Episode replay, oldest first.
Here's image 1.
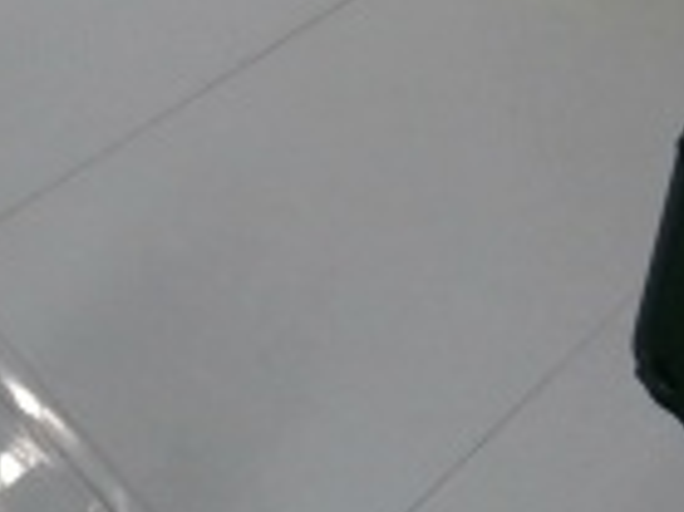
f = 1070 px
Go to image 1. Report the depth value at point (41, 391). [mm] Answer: Its depth is about 183 millimeters.
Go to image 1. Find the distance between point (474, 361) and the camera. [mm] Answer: It's roughly 214 millimeters from the lens.
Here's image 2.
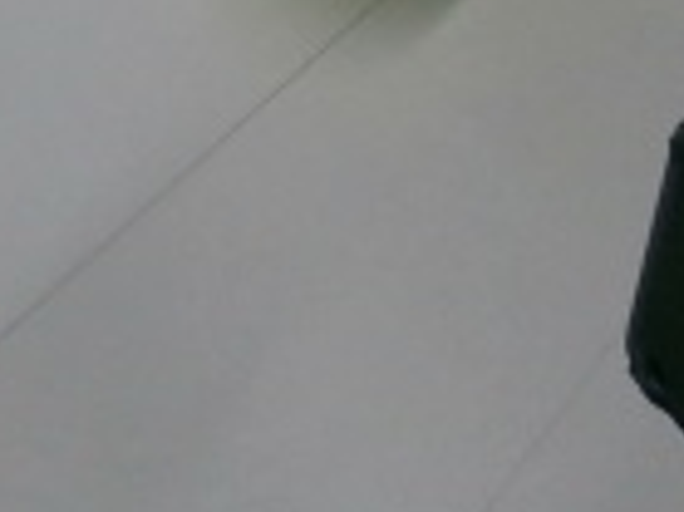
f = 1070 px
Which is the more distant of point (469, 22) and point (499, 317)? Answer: That's point (469, 22).
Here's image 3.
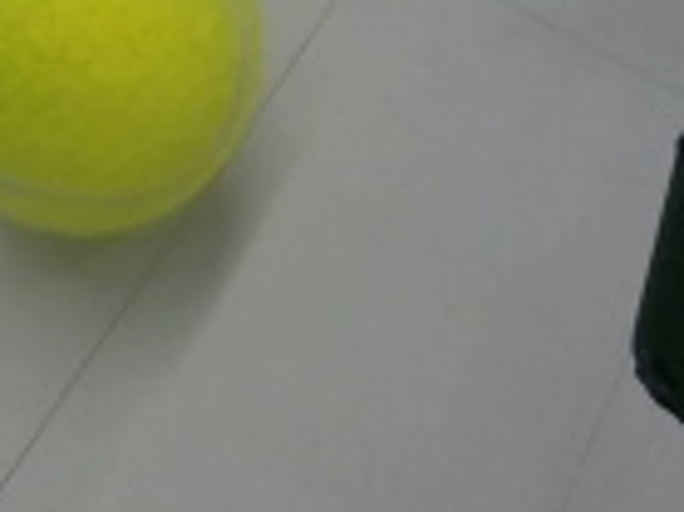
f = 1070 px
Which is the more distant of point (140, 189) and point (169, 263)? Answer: I'd go with point (169, 263).
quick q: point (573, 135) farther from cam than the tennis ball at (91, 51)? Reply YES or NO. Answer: YES
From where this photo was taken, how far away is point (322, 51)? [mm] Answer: 255 millimeters, roughly.
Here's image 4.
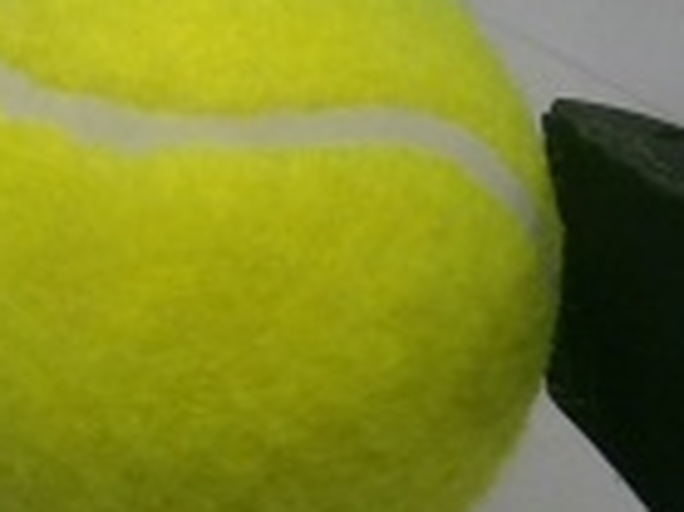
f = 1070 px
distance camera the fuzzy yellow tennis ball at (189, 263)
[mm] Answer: Depth: 64 millimeters.
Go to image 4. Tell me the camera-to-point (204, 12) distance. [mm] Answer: The depth is 68 millimeters.
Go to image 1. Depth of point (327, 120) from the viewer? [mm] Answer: 236 millimeters from the camera.
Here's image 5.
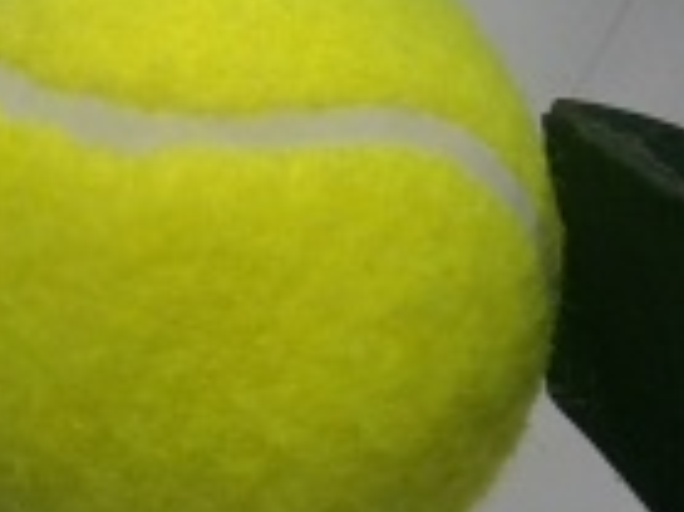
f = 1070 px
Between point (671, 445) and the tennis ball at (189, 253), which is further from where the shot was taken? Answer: Point (671, 445) is more distant.
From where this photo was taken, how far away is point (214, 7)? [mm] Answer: About 69 millimeters.
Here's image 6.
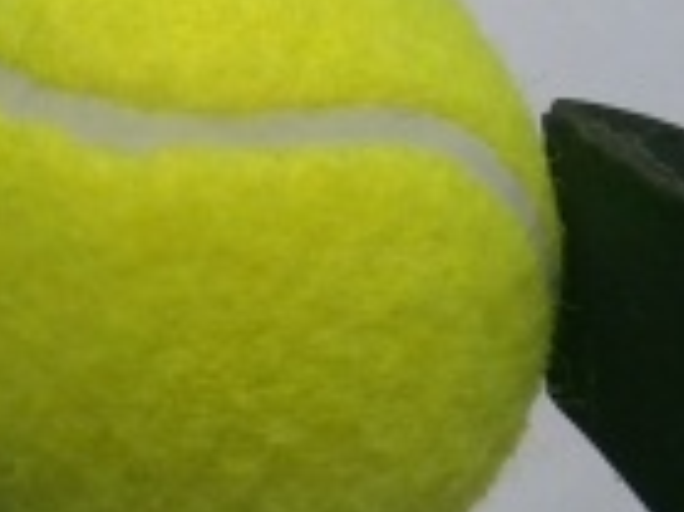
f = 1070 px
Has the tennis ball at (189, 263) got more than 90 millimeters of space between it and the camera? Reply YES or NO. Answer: NO
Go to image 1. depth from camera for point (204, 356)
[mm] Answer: The depth is 197 millimeters.
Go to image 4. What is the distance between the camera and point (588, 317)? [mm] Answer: Roughly 99 millimeters.
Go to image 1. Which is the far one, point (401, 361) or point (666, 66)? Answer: Looks like point (666, 66).
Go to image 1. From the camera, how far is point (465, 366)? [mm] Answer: I'd say 213 millimeters.
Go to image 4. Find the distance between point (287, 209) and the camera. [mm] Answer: About 65 millimeters.
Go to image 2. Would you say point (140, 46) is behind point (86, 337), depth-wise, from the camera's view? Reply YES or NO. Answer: YES
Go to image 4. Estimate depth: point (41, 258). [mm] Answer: I'd say 65 millimeters.
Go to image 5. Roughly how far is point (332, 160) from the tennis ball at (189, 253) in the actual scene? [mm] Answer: Around 10 millimeters.
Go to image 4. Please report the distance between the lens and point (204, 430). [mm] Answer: I'd say 67 millimeters.
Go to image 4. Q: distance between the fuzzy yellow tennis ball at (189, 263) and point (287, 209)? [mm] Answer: Straight line: 7 millimeters.
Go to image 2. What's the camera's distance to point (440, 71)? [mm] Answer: 268 millimeters, roughly.
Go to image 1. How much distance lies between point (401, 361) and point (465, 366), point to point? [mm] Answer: Just about 13 millimeters.
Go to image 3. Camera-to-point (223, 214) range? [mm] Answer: The camera is 227 millimeters from point (223, 214).
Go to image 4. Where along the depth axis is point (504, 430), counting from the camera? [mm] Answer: I'd say 84 millimeters.
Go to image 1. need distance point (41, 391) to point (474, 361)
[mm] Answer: Close to 83 millimeters.
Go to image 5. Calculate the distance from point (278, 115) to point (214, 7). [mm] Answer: Looks like 9 millimeters.
